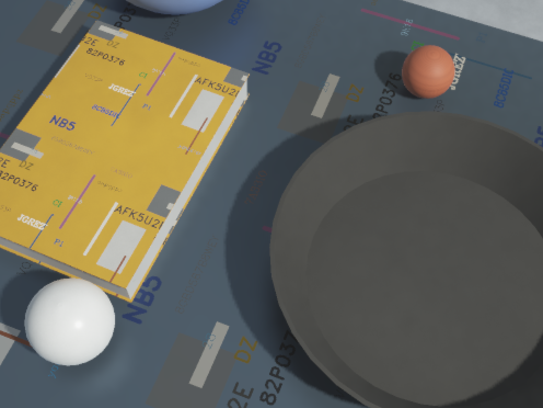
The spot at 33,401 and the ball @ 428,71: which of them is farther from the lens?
The farther one is the ball @ 428,71.
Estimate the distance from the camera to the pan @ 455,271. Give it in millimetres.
Approximately 515 mm.
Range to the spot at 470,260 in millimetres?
Around 519 mm.
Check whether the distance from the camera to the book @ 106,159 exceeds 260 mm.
yes
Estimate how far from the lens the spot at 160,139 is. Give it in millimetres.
The depth is 542 mm.
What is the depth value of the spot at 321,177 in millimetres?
I'd say 524 mm.
